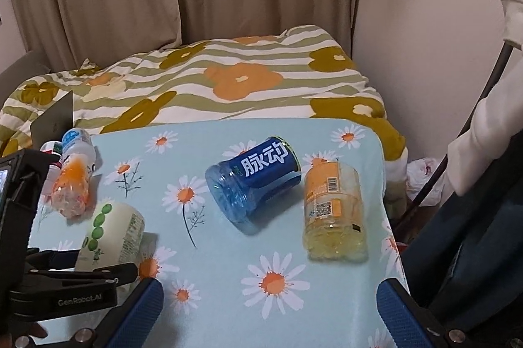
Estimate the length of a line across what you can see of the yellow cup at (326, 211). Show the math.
True size ≈ 5.4 cm
Edge pixels: (304, 211), (363, 211)
Size in the image = 363 − 304 = 59 px
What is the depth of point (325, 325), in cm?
20.9
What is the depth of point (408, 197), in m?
0.64
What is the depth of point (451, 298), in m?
0.19
